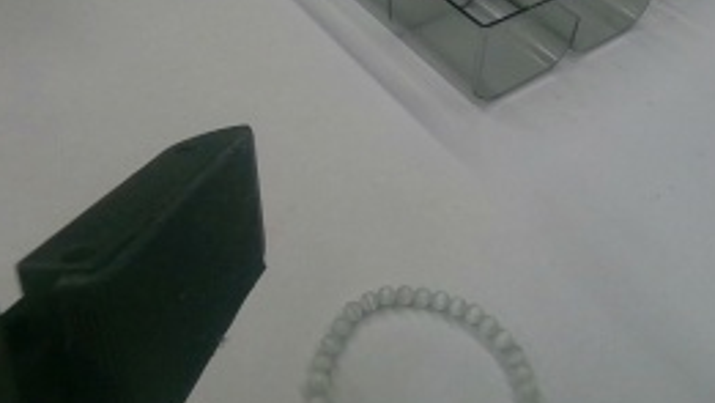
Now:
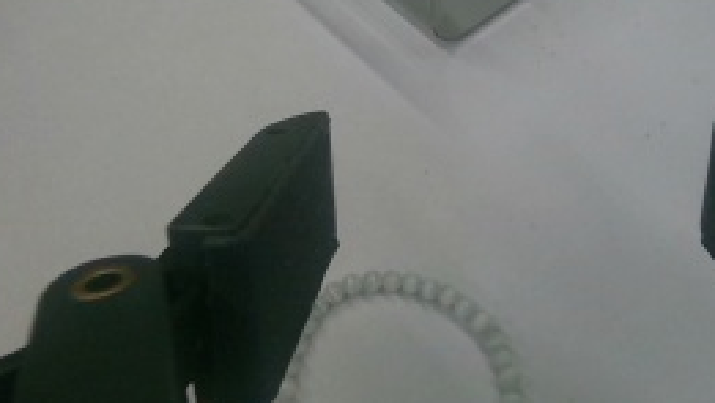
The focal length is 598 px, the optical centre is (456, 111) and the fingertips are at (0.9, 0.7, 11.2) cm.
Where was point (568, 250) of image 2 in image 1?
[585, 286]
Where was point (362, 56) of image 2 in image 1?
[405, 106]
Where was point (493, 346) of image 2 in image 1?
[513, 363]
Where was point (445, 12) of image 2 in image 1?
[484, 72]
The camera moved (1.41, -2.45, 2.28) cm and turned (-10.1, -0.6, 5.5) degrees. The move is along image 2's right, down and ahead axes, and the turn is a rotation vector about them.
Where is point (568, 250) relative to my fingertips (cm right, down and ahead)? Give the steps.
In image 1: (585, 286)
Lens distortion: small
Corrected for the turn = (585, 286) rotated by (10.1, 0.6, -5.5) degrees = (598, 164)
Shift in y = 164 − 250 = -86 px
Pixels from centre = 164 − 111 = 53 px
Depth = (focal length × move down − pixels from centre × move ahead) ÷ shift = (598 × (-2.45) − 53 × 2.28) ÷ (-86) = (-1465.1 − 120.84) ÷ (-86) = -1585.94 ÷ (-86) = 18.4 cm
Right of the camera = (x − centre x) × depth ÷ focal length = (568 − 456) × 18.4 ÷ 598 = 3.4 cm
Down from the camera = (y − centre y) × depth ÷ focal length = (250 − 111) × 18.4 ÷ 598 = 4.3 cm
From the fingertips = (right, down, depth) − fingertips = (3.4, 4.3, 18.4) − (0.9, 0.7, 11.2) = (2.5, 3.6, 7.2) cm
Between the fingers? no
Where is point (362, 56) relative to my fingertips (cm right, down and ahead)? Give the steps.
In image 1: (405, 106)
Lens distortion: small
Corrected for the turn = (405, 106) rotated by (10.1, 0.6, -5.5) degrees = (405, 4)
Shift in y = 4 − 56 = -52 px
Pixels from centre = 4 − 111 = -107 px
Depth = (focal length × move down − pixels from centre × move ahead) ÷ shift = (598 × (-2.45) − (-107) × 2.28) ÷ (-52) = (-1465.1 − (-243.96)) ÷ (-52) = -1221.14 ÷ (-52) = 23.5 cm
Right of the camera = (x − centre x) × depth ÷ focal length = (362 − 456) × 23.5 ÷ 598 = -3.7 cm
Down from the camera = (y − centre y) × depth ÷ focal length = (56 − 111) × 23.5 ÷ 598 = -2.2 cm
From the fingertips = (right, down, depth) − fingertips = (-3.7, -2.2, 23.5) − (0.9, 0.7, 11.2) = (-4.6, -2.9, 12.3) cm
Between the fingers? no
